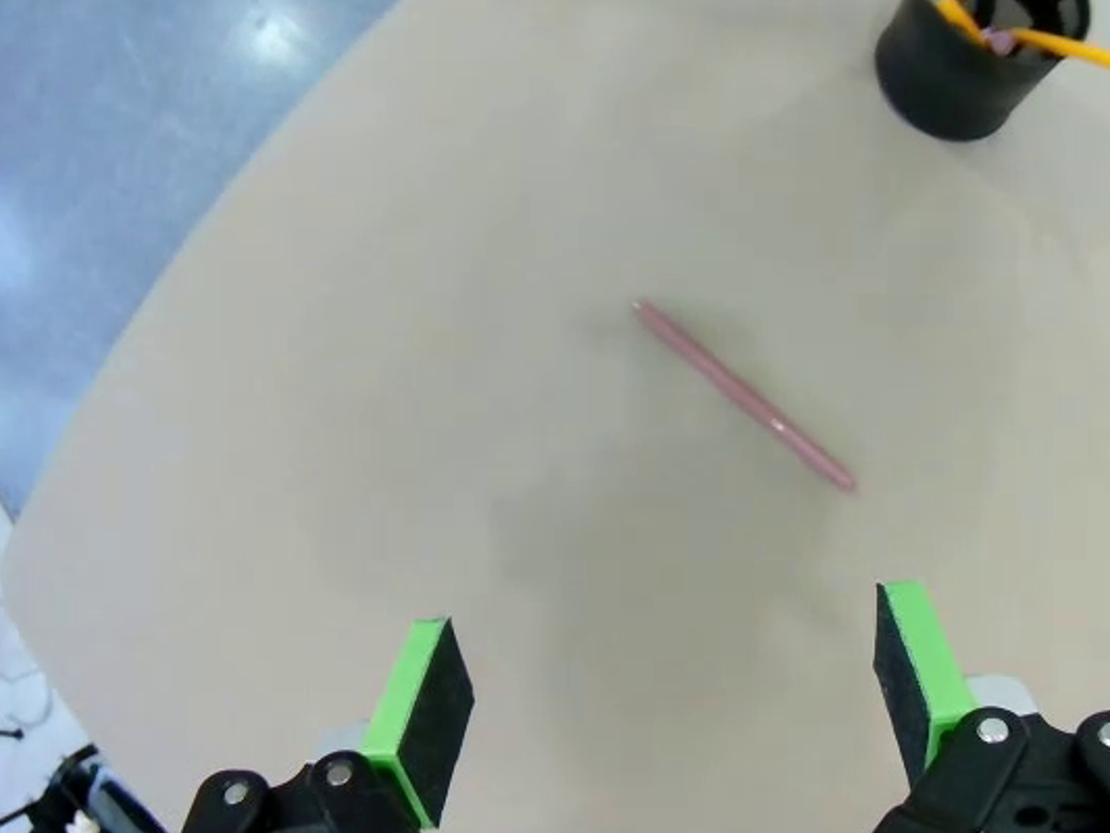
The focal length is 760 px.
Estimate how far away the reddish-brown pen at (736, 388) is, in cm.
37.9
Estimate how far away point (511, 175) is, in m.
0.378
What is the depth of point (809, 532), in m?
0.371
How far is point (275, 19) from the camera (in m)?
1.369
